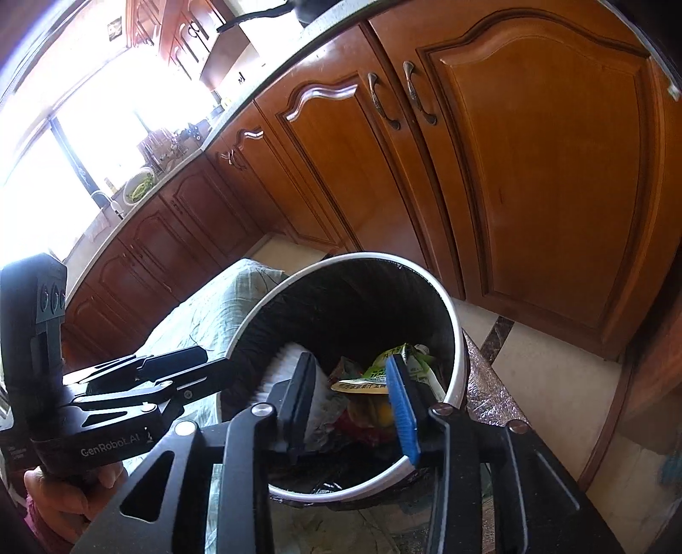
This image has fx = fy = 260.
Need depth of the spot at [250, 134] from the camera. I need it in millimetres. approximately 739 millimetres
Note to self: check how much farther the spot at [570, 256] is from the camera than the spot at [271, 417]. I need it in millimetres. approximately 245 millimetres
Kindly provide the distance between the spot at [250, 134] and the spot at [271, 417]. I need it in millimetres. approximately 933 millimetres
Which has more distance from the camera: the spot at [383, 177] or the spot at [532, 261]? the spot at [383, 177]
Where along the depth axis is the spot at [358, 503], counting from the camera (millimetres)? approximately 125 millimetres
